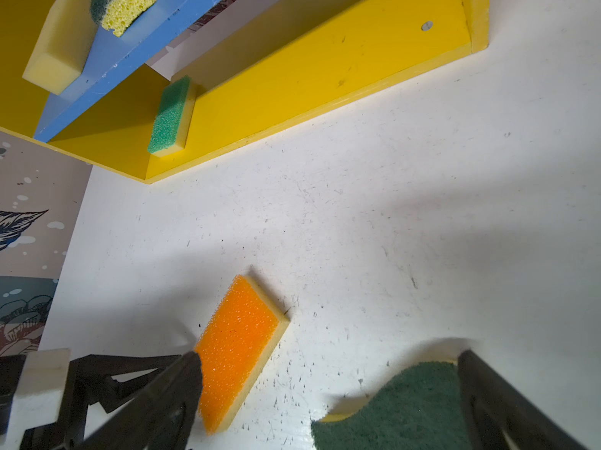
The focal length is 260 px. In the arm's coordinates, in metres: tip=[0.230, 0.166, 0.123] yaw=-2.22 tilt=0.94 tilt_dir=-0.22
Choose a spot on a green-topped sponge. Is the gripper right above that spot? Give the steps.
Green-topped sponge: at (171, 127)
Where the gripper would land: (405, 340)
Error right in the picture ≈ -0.309 m
Error up in the picture ≈ 0.269 m
Picture right, in the arm's axes = (cos(yaw), sin(yaw)) = (cos(-2.22), sin(-2.22)) = (-0.605, -0.797)
Picture up, in the arm's axes = (-sin(yaw), cos(yaw)) = (0.797, -0.605)
Move = error right × picture right + error up × picture up = -0.309 × (-0.605, -0.797) + 0.269 × (0.797, -0.605) = (0.401, 0.084) m
Goal = tip + move = (0.230, 0.166) + (0.401, 0.084) = (0.631, 0.250) m
Distance to move = √(0.401² + 0.084²) = 0.410 m
Lined up (within 0.02 m)? 0.410 ≥ 0.02, so no
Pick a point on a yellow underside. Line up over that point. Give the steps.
Yellow underside: at (304, 61)
Where the gripper would land: (405, 340)
Error right in the picture ≈ -0.082 m
Error up in the picture ≈ 0.282 m
Picture right, in the arm's axes = (cos(yaw), sin(yaw)) = (cos(-2.22), sin(-2.22)) = (-0.605, -0.797)
Picture up, in the arm's axes = (-sin(yaw), cos(yaw)) = (0.797, -0.605)
Move = error right × picture right + error up × picture up = -0.082 × (-0.605, -0.797) + 0.282 × (0.797, -0.605) = (0.274, -0.105) m
Goal = tip + move = (0.230, 0.166) + (0.274, -0.105) = (0.504, 0.061) m
Distance to move = √(0.274² + (-0.105)²) = 0.293 m
Lined up before moving (within 0.02 m)? 0.293 ≥ 0.02, so no
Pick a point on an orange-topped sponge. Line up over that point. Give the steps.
Orange-topped sponge: at (247, 326)
Where the gripper would land: (405, 340)
Error right in the picture ≈ -0.139 m
Error up in the picture ≈ 0.008 m
Picture right, in the arm's axes = (cos(yaw), sin(yaw)) = (cos(-2.22), sin(-2.22)) = (-0.605, -0.797)
Picture up, in the arm's axes = (-sin(yaw), cos(yaw)) = (0.797, -0.605)
Move = error right × picture right + error up × picture up = -0.139 × (-0.605, -0.797) + 0.008 × (0.797, -0.605) = (0.090, 0.106) m
Goal = tip + move = (0.230, 0.166) + (0.090, 0.106) = (0.320, 0.272) m
Distance to move = √(0.090² + 0.106²) = 0.139 m
Lined up before moving (within 0.02 m)? 0.139 ≥ 0.02, so no
